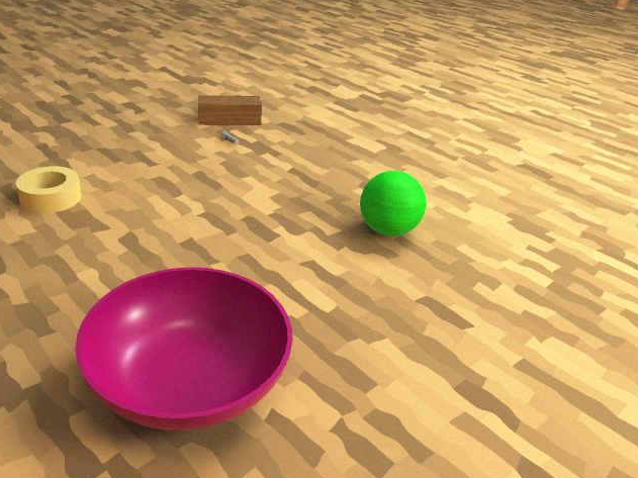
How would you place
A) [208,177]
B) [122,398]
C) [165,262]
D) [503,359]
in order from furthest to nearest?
[208,177] → [165,262] → [503,359] → [122,398]

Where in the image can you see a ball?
(392, 203)

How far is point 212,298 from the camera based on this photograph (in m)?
0.386

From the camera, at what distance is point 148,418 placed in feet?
0.927

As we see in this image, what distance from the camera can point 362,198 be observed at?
494 millimetres

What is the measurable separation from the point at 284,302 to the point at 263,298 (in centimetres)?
5.1

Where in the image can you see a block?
(230, 110)

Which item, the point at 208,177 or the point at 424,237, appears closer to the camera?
the point at 424,237

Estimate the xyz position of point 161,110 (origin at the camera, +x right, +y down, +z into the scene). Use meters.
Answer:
(-0.197, -0.161, 0.700)

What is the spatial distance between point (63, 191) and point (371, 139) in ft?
1.166

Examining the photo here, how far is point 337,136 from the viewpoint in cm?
68.0

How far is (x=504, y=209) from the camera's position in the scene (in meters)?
0.570

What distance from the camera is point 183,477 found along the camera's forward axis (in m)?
0.296

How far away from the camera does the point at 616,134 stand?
2.504 feet

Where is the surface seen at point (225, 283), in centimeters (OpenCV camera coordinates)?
(-6.3, 3.0, 38.4)

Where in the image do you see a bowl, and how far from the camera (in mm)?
(184, 348), 366 mm

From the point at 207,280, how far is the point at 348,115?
1.366 feet

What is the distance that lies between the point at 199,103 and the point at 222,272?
34.3cm

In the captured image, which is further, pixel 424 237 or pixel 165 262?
pixel 424 237

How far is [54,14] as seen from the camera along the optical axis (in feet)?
3.391
